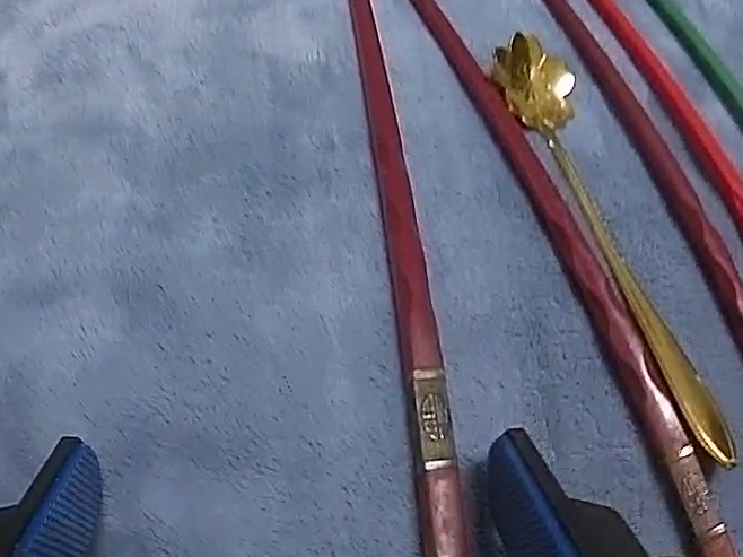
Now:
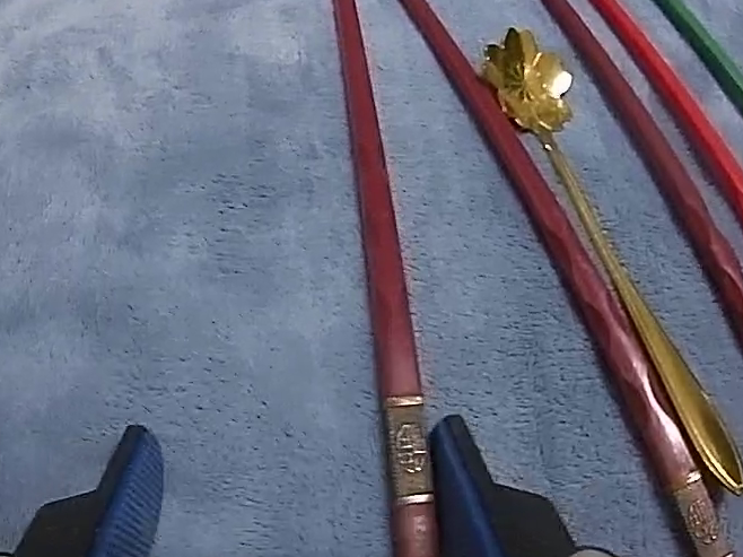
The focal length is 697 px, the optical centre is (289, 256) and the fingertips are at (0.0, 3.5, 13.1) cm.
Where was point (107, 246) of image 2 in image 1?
[137, 229]
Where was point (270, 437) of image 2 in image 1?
[290, 409]
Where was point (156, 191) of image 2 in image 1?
[183, 179]
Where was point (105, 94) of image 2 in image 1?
[134, 87]
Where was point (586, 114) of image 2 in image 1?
[588, 114]
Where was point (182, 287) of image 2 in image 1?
[208, 269]
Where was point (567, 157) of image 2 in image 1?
[569, 154]
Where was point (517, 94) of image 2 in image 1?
[523, 94]
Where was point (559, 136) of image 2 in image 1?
[562, 134]
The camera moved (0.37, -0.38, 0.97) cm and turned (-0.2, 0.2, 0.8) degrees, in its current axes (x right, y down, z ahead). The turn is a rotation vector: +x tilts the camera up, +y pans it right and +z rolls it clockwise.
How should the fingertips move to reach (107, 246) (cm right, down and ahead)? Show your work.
Same point in image 1: (137, 229)
Lens distortion: small
With the camera's turn undone = (137, 229) rotated by (0.2, -0.2, -0.8) degrees = (134, 229)
Parallax in x = 134 - 107 = 27 px
Pixels from centre = 134 - 289 = -155 px
Depth = (focal length × move right - pixels from centre × move ahead) / parallax = (697 × 0.37 - (-155) × 0.97) / 27 = (257.89 - (-150.35)) / 27 = 408.24 / 27 = 15.1 cm
Right of the camera = (x - centre x) × depth / focal length = (107 - 289) × 15.1 / 697 = -3.9 cm
Down from the camera = (y - centre y) × depth / focal length = (246 - 256) × 15.1 / 697 = -0.2 cm
From the fingertips = (right, down, depth) - fingertips = (-3.9, -0.2, 15.1) - (0.0, 3.5, 13.1) = (-3.9, -3.7, 2.0) cm
Between the fingers? no
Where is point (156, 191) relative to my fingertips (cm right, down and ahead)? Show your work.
Same point in image 1: (183, 179)
Lens distortion: small
With the camera's turn undone = (183, 179) rotated by (0.2, -0.2, -0.8) degrees = (179, 178)
Parallax in x = 179 - 156 = 23 px
Pixels from centre = 179 - 289 = -110 px
Depth = (focal length × move right - pixels from centre × move ahead) / parallax = (697 × 0.37 - (-110) × 0.97) / 23 = (257.89 - (-106.7)) / 23 = 364.59 / 23 = 15.9 cm
Right of the camera = (x - centre x) × depth / focal length = (156 - 289) × 15.9 / 697 = -3.0 cm
Down from the camera = (y - centre y) × depth / focal length = (191 - 256) × 15.9 / 697 = -1.5 cm
From the fingertips = (right, down, depth) - fingertips = (-3.0, -1.5, 15.9) - (0.0, 3.5, 13.1) = (-3.0, -5.0, 2.8) cm
Between the fingers? no
